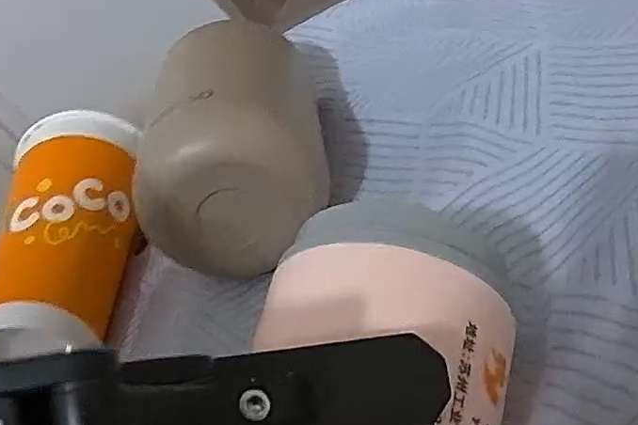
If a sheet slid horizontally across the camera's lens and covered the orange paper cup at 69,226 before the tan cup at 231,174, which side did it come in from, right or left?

left

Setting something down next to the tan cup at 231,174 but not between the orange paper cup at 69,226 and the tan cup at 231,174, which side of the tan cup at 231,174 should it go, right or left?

right

